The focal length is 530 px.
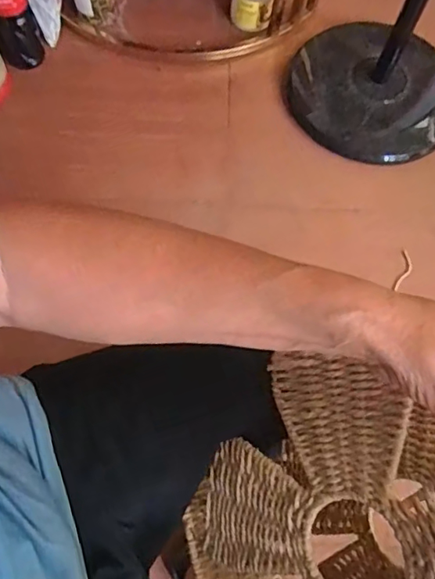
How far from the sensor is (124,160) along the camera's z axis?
1.09 m

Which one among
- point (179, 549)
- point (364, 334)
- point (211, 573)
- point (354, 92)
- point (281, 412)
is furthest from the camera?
point (354, 92)

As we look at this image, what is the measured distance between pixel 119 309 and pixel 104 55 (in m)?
0.99

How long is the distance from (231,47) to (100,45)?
0.29m

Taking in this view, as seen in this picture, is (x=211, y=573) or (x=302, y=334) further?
(x=211, y=573)

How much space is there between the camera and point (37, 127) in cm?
107.8

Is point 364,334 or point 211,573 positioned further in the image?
point 211,573

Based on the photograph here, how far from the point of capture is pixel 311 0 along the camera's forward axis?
1198 millimetres

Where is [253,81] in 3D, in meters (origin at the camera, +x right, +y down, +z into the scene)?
(0.077, -0.460, 1.165)

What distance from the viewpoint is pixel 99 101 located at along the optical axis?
43.46 inches

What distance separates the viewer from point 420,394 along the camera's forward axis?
294 millimetres

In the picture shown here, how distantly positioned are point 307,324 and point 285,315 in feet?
0.04

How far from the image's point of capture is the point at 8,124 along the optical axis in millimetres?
1061

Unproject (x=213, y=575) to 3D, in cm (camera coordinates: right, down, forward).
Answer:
(-0.4, 26.4, 49.1)

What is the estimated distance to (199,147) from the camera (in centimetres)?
110.7

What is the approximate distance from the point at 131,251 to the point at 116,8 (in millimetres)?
1032

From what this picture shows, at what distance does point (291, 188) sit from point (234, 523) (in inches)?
29.94

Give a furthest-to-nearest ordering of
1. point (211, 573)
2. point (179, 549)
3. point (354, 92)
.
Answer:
point (354, 92)
point (179, 549)
point (211, 573)

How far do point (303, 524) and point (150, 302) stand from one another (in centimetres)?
23.1

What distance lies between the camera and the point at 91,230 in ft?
1.01

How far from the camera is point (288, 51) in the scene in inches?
46.46

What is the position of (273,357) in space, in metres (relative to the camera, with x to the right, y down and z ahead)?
(0.045, 0.055, 0.435)

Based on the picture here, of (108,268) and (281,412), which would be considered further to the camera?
(281,412)
